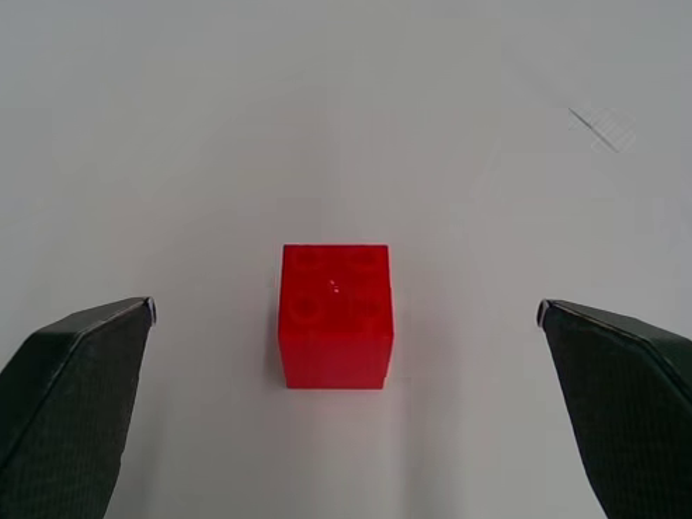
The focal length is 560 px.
Q1. Given the spot at [666, 369] and the spot at [232, 373], return the one farther from the camera.
A1. The spot at [232, 373] is further away.

Q2. Which one is more in the foreground, the spot at [30, 389] or the spot at [619, 132]?
A2. The nearer one is the spot at [30, 389].

Q3. Checking: how far is the spot at [550, 305] from my camera right now in meters?
A3. I'd estimate 0.098m.

Q4. For my depth test, please say which of the spot at [10, 383] and the spot at [268, 375] is the farther object.
A4. Probably the spot at [268, 375].

Q5. The spot at [666, 369] and the spot at [232, 373]: distance in meters?
A5. Somewhere around 0.128m.

Q6. What is the true 3D distance from the spot at [619, 132] to the spot at [30, 389] in meters?
A6. I'd say 0.251m.

Q7. How far is it from the spot at [550, 305] over to the spot at [10, 383] in meters?
A7. It's about 0.083m.

